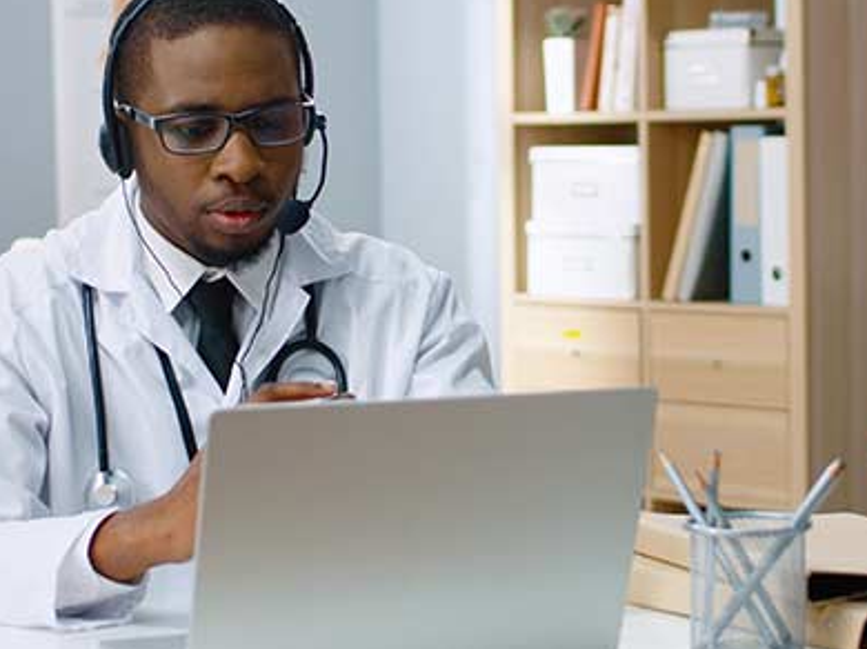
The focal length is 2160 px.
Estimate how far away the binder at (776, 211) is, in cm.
398.4
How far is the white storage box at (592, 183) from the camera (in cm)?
432.4
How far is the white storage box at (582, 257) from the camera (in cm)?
433.8
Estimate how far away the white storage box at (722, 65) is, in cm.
410.2
